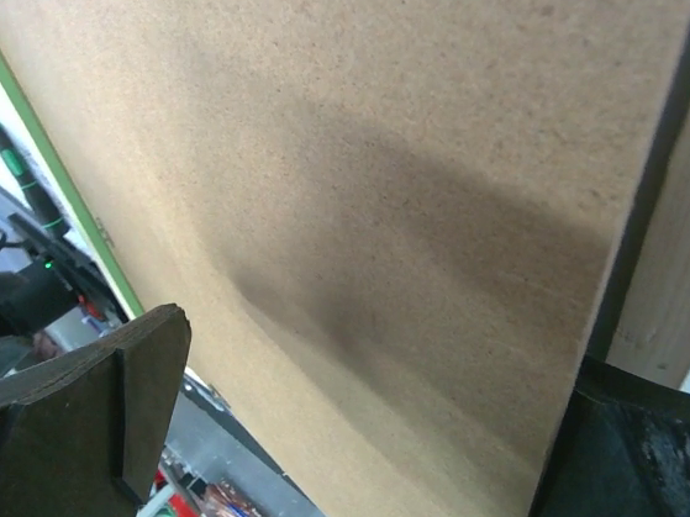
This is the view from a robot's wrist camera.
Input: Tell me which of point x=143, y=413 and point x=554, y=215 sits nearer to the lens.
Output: Point x=554, y=215.
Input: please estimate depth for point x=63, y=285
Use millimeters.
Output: Approximately 493 millimetres.
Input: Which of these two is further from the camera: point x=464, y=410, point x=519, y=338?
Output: Point x=464, y=410.
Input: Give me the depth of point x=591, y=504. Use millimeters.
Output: Approximately 75 millimetres.
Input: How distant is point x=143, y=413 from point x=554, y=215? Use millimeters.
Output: Approximately 100 millimetres.
